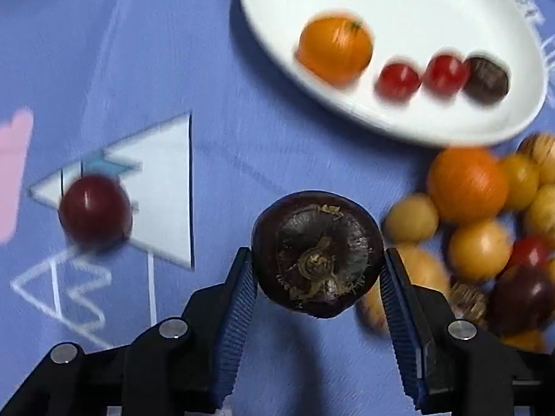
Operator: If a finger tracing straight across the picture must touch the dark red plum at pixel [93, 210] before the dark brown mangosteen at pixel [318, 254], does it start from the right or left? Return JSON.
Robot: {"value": "left"}
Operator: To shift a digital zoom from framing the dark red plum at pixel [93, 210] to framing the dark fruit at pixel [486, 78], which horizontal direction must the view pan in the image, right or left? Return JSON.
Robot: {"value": "right"}
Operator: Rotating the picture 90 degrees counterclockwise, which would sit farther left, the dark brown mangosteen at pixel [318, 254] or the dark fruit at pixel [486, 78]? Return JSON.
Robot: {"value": "the dark fruit"}
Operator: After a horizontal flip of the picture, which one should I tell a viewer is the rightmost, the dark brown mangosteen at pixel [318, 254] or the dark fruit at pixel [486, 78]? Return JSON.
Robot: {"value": "the dark brown mangosteen"}
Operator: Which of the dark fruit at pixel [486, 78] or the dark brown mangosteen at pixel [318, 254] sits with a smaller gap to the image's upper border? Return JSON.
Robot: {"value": "the dark fruit"}
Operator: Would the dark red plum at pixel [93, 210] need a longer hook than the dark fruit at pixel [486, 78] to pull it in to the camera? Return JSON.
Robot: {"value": "no"}
